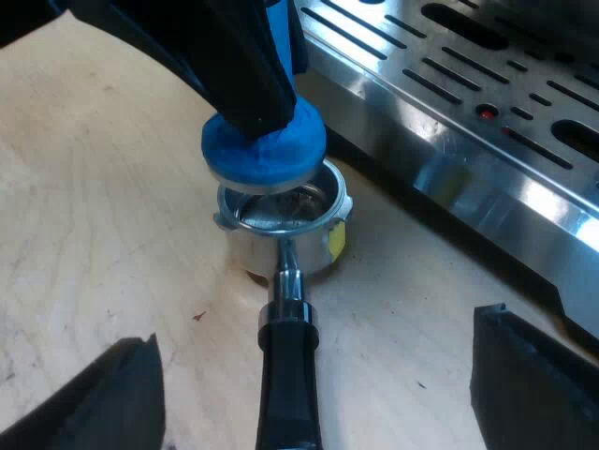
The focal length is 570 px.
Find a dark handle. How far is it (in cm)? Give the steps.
Position in the image: (287, 426)
Endpoints: (262, 385), (315, 385)
Apparent size = 315 − 262 = 53 px
Physical size ≈ 2.1 cm
Depth = focal length × physical size ÷ apparent size = 570 × 2.1 ÷ 53 = 22.6 cm
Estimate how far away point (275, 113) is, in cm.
19.7
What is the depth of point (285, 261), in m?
0.254
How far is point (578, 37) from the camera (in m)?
0.315
